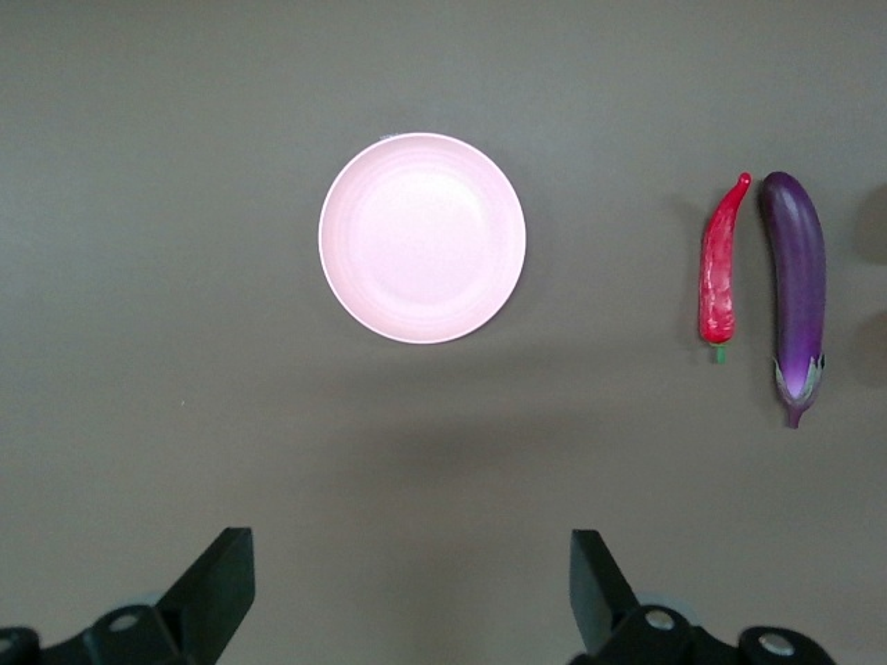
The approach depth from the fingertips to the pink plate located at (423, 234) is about 37.5 centimeters.
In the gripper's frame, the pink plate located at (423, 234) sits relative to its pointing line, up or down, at 13.1 centimeters up.
